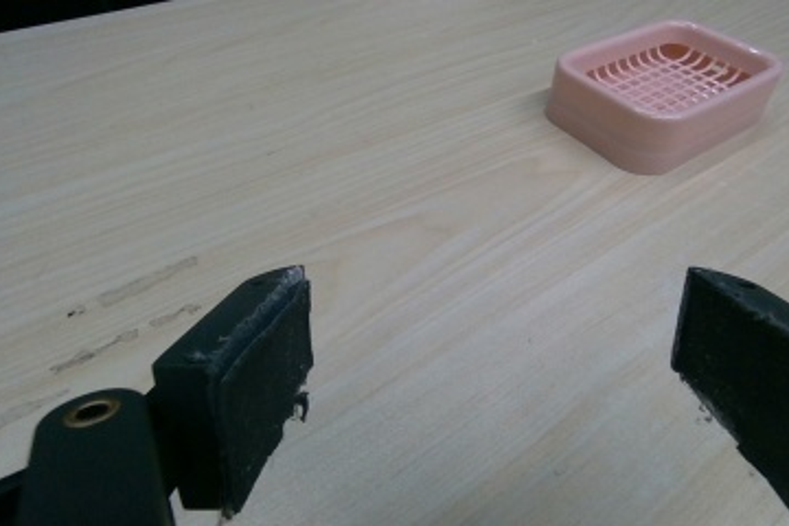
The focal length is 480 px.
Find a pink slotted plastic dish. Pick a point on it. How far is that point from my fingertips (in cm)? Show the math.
Where the fingertips would meet: pixel (494, 290), depth: about 11.2 cm
Pink slotted plastic dish: pixel (658, 90), depth: about 28.2 cm
Ahead = object depth - fingertip depth = 28.2 - 11.2 = 17.0 cm
Right of the fingertips: about 11.4 cm
Down from the fingertips: about -10.9 cm
Straight-line distance = sqrt(ahead^2 + right^2 + down^2) = sqrt(17.0^2 + 11.4^2 + (-10.9)^2) = 23.2 cm
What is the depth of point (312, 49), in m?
0.338
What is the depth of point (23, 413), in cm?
15.9
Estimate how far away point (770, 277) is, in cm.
20.7
